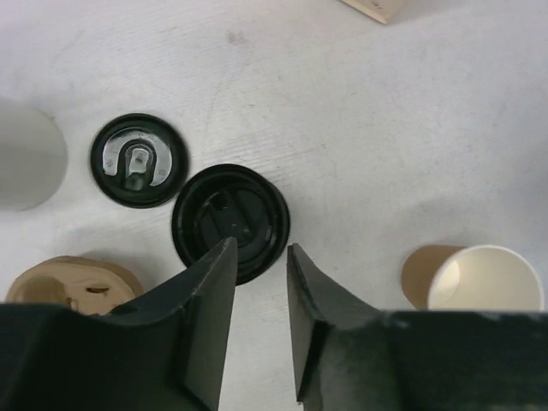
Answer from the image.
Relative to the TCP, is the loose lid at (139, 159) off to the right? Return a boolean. False
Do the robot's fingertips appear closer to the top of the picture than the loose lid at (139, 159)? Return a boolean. False
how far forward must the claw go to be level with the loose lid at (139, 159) ~16.0 centimetres
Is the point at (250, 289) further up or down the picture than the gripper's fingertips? Down
